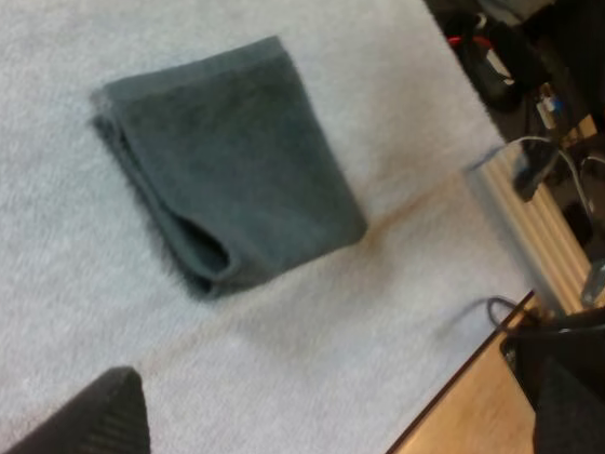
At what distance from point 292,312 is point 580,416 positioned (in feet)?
1.147

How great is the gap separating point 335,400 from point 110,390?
35.5 centimetres

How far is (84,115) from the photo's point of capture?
0.394 meters

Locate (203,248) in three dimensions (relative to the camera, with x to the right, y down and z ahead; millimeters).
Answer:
(-60, 13, 401)

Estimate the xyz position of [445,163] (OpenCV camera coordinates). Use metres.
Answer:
(0.129, -0.057, 0.592)

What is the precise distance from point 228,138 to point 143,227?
0.092 m

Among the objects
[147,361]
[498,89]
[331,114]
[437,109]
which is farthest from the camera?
[498,89]

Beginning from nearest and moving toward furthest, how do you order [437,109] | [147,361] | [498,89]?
[147,361]
[437,109]
[498,89]

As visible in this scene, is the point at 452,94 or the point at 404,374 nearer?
the point at 404,374

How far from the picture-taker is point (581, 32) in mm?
1225

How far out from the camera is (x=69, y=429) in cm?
7.9

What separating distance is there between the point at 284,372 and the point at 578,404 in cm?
33.6

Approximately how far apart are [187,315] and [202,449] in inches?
2.96

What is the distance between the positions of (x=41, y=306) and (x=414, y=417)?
0.266 m

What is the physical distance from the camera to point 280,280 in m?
0.436

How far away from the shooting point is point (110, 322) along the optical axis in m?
0.357

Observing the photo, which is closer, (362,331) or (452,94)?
(362,331)

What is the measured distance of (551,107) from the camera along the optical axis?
47.21 inches

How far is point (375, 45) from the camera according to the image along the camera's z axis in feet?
1.942

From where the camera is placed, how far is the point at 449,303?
0.531m

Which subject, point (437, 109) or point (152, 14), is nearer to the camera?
point (152, 14)

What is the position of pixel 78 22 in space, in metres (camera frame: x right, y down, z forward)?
(-0.139, -0.127, 0.416)

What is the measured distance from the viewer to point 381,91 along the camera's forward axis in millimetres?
574
